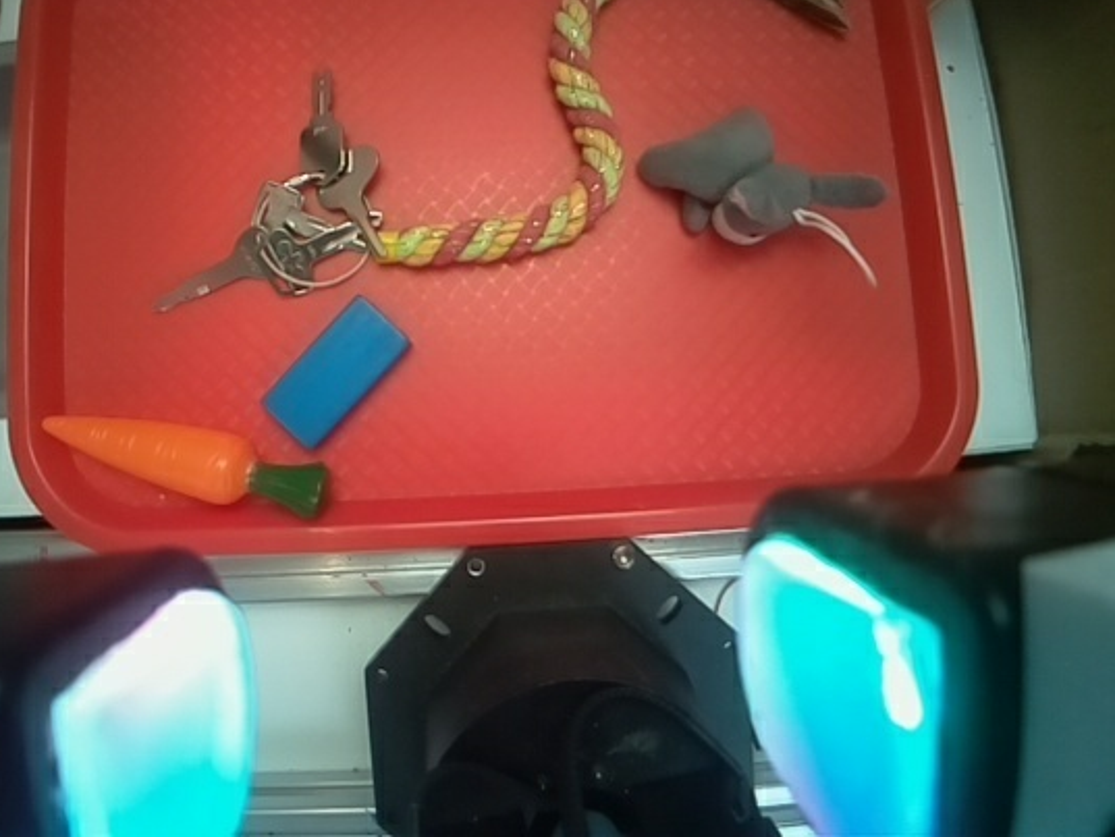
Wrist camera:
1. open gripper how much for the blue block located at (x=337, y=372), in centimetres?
2.9 centimetres
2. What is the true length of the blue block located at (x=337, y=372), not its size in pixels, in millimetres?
59 millimetres
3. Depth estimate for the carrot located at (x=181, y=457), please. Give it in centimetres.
26.4 centimetres
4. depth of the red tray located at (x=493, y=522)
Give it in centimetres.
25.8 centimetres
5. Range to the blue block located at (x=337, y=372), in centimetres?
27.1 centimetres
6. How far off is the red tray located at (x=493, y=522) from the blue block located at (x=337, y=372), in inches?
3.3 inches
